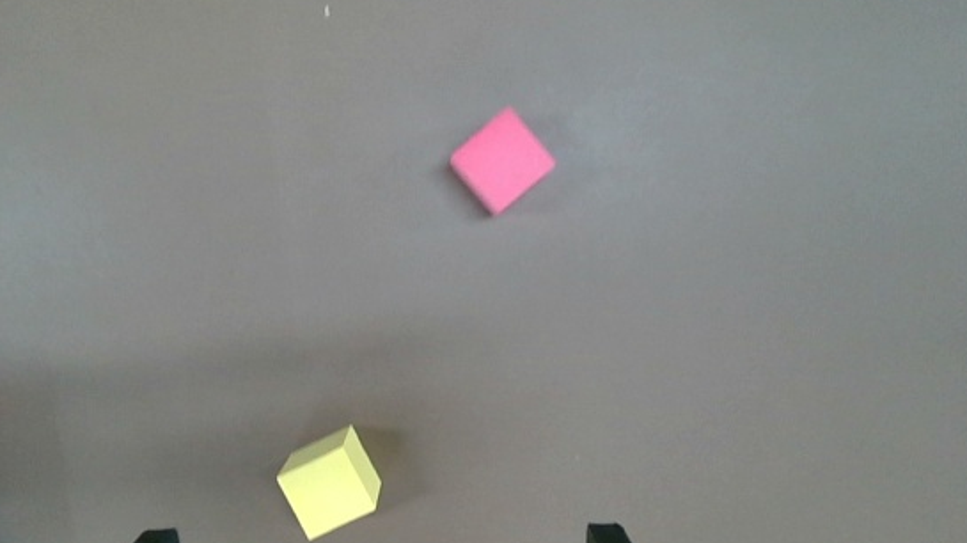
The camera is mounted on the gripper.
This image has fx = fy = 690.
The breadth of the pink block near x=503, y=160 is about 0.065 m.
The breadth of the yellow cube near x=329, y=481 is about 0.074 m.
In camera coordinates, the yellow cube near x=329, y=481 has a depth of 0.560 m.
